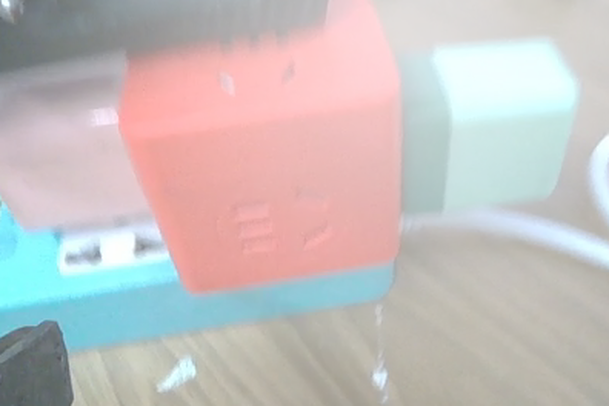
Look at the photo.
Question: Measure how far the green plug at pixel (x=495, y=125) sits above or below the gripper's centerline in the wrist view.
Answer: 1.3 cm up

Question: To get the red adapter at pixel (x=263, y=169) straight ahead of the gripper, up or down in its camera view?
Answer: Up

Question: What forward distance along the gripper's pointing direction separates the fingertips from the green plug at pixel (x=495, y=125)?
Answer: 6.4 cm

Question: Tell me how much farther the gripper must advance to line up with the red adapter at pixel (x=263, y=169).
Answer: 4.4 cm

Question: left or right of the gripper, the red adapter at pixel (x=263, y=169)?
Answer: Left

